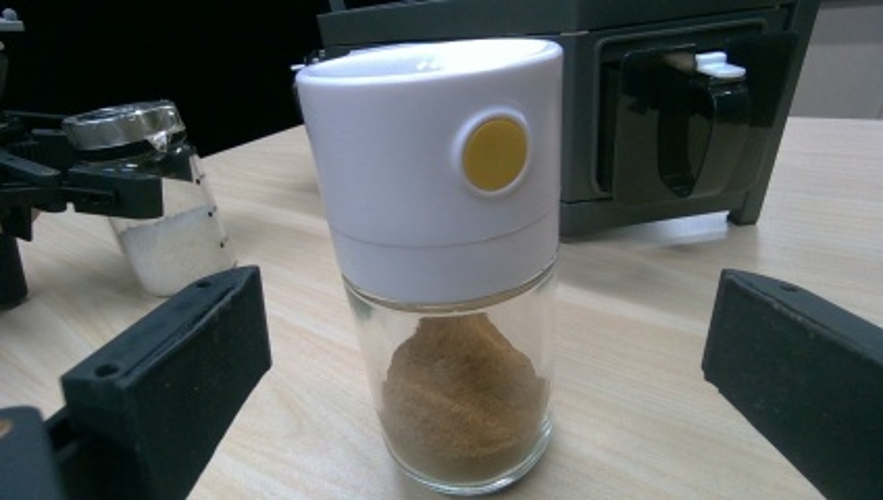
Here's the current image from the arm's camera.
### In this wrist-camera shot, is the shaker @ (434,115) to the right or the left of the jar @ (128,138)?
right

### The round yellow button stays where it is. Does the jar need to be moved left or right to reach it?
right

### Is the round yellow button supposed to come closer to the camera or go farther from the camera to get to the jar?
farther

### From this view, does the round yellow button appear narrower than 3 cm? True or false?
True

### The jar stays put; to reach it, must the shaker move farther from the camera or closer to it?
farther

